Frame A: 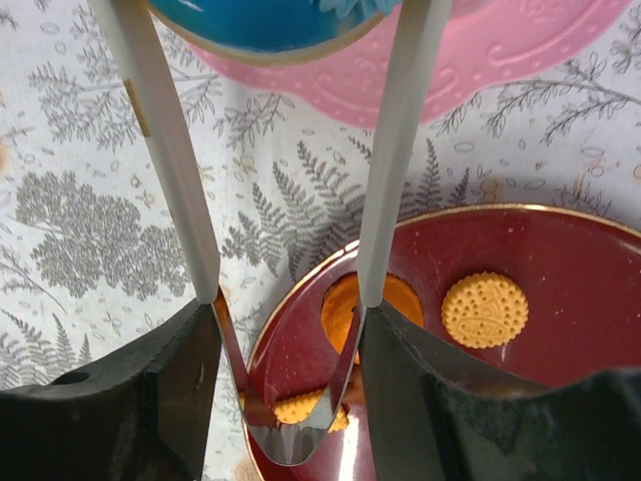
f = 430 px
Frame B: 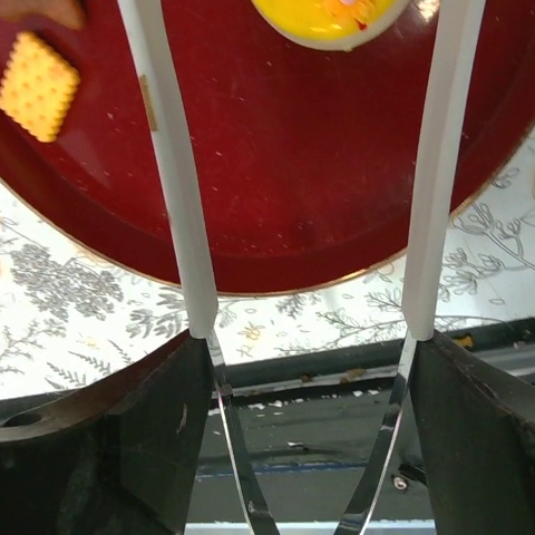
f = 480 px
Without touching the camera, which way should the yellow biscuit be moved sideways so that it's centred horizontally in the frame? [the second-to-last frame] Left.
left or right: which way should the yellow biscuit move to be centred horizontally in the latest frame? Right.
